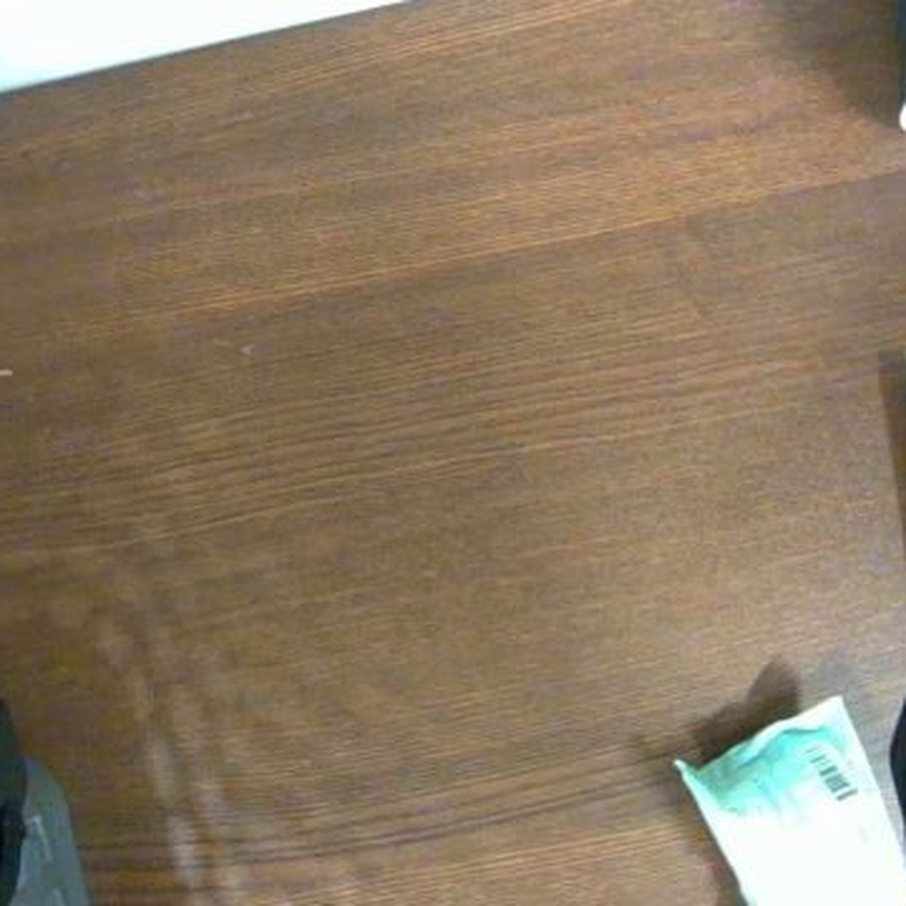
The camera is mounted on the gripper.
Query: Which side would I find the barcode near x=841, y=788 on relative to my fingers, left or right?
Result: right
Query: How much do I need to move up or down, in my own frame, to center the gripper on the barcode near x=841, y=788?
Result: down 8.0 inches
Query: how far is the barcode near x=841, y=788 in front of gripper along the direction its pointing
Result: 6.8 inches
